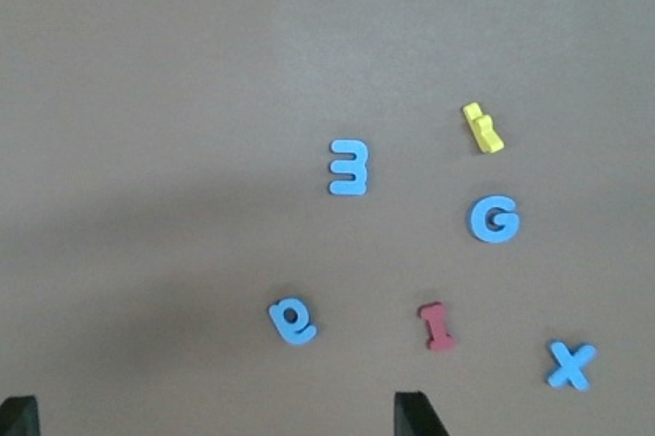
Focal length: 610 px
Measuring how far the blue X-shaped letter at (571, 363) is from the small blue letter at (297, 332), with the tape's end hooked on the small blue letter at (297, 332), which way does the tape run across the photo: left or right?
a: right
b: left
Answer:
a: right
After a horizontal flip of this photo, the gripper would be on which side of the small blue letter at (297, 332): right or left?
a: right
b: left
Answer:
a: right
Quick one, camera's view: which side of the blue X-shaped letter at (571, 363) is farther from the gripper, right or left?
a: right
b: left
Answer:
a: right
